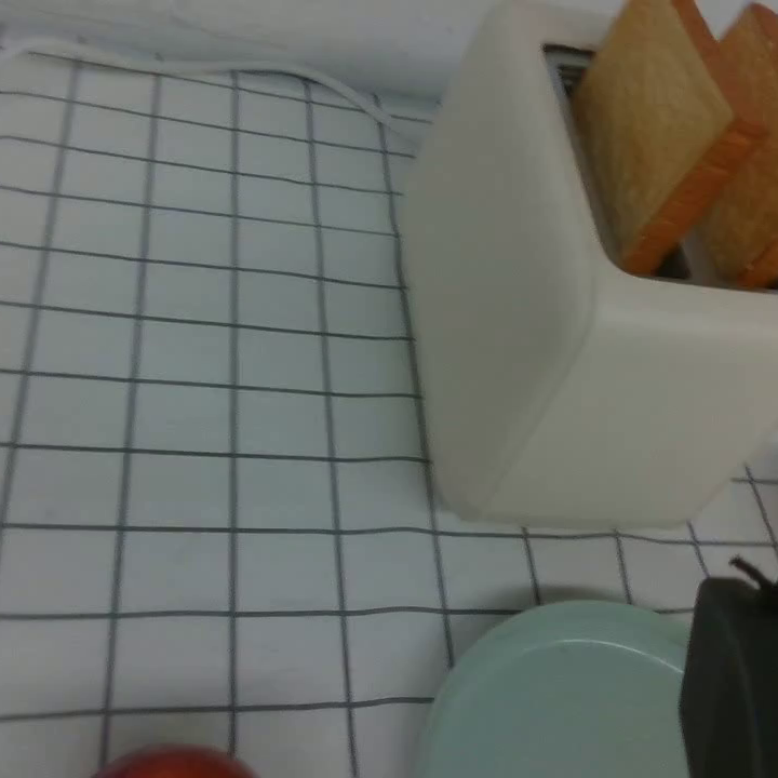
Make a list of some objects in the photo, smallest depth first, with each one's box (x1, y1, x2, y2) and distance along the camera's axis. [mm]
- toast slice: [572, 0, 765, 274], 385 mm
- light green plate: [414, 601, 688, 778], 437 mm

